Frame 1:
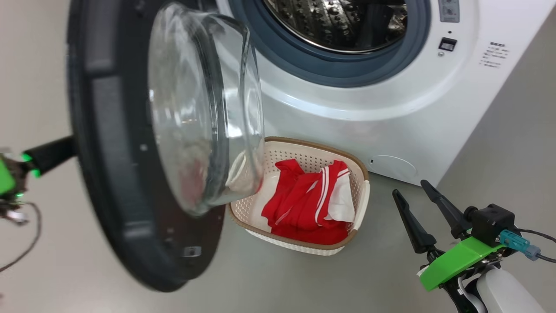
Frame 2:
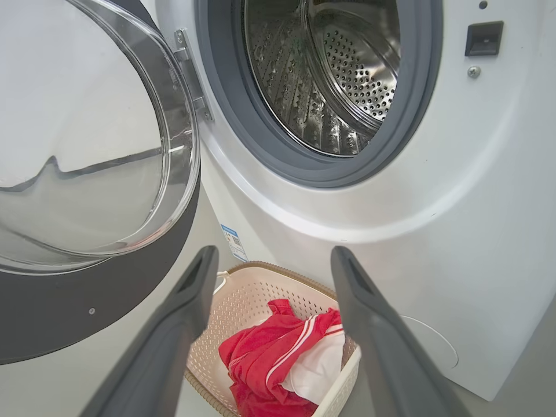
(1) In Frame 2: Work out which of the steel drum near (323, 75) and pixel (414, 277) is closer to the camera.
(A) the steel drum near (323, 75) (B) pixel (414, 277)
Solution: (B)
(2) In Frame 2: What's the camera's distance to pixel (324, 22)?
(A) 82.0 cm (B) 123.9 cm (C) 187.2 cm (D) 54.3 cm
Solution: (D)
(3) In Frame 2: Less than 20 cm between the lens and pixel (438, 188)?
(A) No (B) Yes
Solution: (A)
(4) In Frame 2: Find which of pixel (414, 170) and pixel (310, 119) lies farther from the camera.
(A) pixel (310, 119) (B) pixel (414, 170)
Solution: (A)
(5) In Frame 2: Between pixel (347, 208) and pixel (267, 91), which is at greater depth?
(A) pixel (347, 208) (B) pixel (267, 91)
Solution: (B)
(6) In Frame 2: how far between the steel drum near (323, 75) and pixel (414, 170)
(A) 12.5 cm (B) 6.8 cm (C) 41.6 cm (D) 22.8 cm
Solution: (C)
